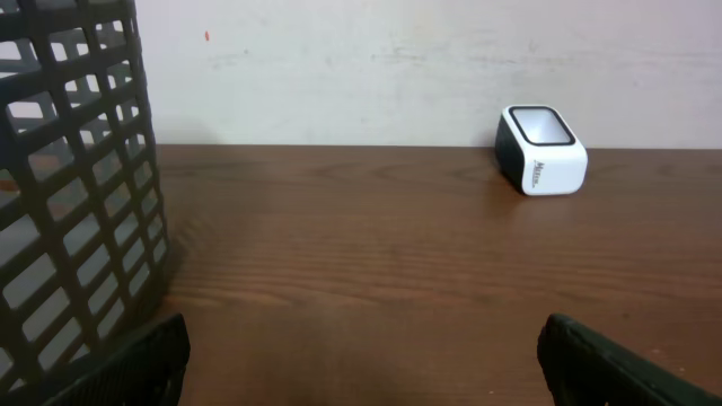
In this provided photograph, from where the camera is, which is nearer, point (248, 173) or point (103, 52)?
point (103, 52)

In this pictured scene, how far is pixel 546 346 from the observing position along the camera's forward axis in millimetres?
92

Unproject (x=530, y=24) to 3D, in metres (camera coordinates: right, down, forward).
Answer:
(0.241, -0.259, 0.524)

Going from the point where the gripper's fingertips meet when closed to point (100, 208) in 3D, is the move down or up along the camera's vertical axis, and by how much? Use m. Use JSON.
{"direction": "up", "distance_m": 0.031}

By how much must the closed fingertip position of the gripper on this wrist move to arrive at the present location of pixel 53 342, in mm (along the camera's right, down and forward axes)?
(-161, 39, 94)

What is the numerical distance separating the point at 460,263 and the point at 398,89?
0.311 meters

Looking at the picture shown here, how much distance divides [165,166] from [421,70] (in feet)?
1.326

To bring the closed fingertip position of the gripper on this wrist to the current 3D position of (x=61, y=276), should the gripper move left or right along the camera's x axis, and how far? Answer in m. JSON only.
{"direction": "left", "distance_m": 0.156}

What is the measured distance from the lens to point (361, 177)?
51.6cm

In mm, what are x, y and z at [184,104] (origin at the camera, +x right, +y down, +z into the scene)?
(-277, -154, 564)

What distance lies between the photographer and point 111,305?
0.236 m

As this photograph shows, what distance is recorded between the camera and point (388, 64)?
546 mm

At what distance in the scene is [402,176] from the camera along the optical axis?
0.519m

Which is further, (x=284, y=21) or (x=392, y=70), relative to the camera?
(x=392, y=70)

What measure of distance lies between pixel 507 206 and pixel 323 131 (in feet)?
1.004

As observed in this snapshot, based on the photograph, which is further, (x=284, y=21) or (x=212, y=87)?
(x=212, y=87)

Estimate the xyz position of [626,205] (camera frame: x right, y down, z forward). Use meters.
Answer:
(0.341, 0.002, 0.470)

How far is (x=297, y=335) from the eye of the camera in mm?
291

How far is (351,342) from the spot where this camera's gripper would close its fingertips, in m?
0.206

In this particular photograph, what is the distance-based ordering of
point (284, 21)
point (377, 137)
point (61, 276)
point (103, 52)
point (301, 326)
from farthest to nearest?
point (377, 137) → point (284, 21) → point (301, 326) → point (103, 52) → point (61, 276)

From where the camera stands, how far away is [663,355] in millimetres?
283

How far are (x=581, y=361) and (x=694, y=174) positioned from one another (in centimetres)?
66.8

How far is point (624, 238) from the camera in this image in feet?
1.348

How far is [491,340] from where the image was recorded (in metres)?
0.292

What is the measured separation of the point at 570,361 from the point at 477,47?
1.777 feet

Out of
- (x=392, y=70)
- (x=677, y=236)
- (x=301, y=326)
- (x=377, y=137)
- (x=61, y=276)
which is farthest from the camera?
(x=377, y=137)

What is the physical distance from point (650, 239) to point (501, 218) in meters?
0.163
